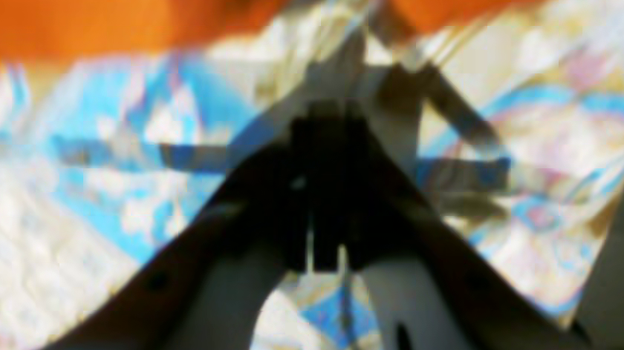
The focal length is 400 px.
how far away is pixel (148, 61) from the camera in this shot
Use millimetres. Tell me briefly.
From the viewpoint of this photo, pixel (148, 61) is 126 millimetres away.
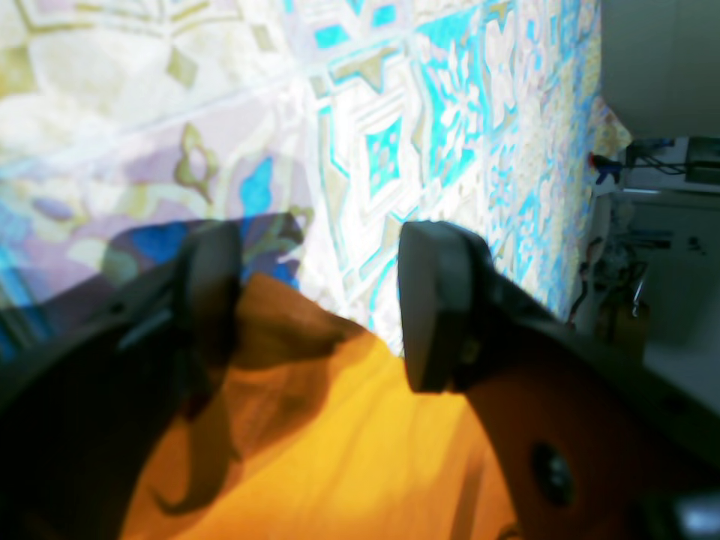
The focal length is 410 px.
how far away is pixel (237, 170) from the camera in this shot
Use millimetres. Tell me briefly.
From the viewpoint of this photo, pixel (237, 170) is 143 millimetres away.
